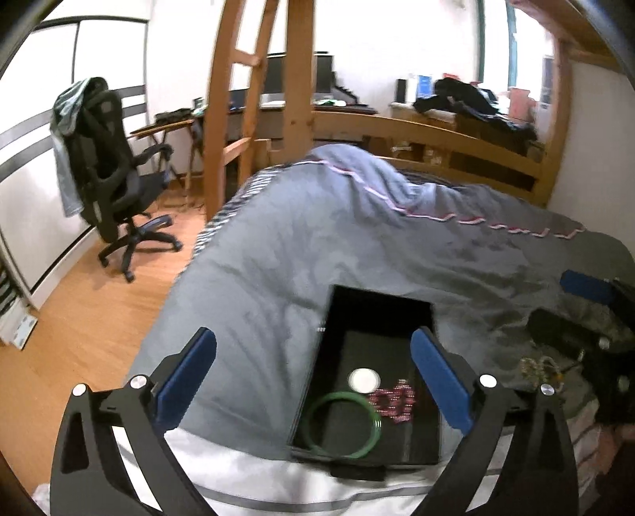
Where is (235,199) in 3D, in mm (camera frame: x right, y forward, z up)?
(-222, 638, 180)

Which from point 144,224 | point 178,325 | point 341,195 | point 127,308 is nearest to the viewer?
point 178,325

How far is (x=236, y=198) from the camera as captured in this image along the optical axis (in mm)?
637

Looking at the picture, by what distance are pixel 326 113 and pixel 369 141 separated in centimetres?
102.5

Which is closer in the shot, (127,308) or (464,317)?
(464,317)

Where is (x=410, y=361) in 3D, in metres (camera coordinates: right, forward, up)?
(0.113, 0.260, -0.115)

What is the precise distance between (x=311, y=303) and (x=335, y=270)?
65mm

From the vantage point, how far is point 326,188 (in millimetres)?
435

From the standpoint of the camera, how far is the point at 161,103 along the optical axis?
1.61m

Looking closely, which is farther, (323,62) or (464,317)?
(323,62)

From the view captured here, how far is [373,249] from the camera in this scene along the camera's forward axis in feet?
1.26

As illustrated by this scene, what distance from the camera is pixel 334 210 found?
40.4 cm

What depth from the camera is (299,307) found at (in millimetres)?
305

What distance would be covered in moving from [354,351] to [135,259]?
58.20 inches

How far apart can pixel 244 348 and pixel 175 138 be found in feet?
7.62

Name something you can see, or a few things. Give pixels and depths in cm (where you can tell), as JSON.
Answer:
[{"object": "green bangle", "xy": [344, 425]}, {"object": "small white round disc", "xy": [363, 380], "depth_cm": 23.8}, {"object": "bed", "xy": [397, 246], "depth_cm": 39.3}, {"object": "black box", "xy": [337, 337], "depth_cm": 28.4}]

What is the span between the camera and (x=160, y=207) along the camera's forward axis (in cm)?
174.1

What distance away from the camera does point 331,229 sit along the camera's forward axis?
0.38 m
